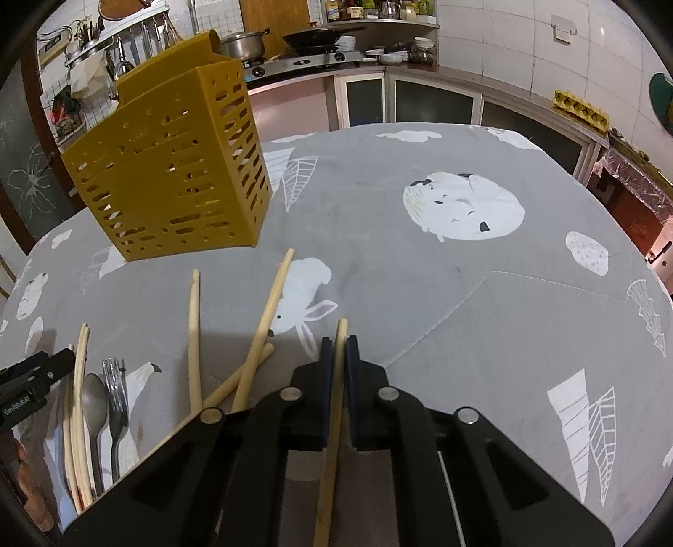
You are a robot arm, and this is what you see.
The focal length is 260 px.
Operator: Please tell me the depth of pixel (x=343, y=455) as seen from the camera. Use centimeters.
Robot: 9.3
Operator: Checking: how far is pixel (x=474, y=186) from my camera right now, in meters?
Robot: 0.205
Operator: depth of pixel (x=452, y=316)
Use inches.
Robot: 5.1
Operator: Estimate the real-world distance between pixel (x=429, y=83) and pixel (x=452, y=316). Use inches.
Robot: 48.5
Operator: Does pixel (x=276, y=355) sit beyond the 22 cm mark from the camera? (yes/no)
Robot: no
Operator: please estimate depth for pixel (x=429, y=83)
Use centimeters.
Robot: 88.8
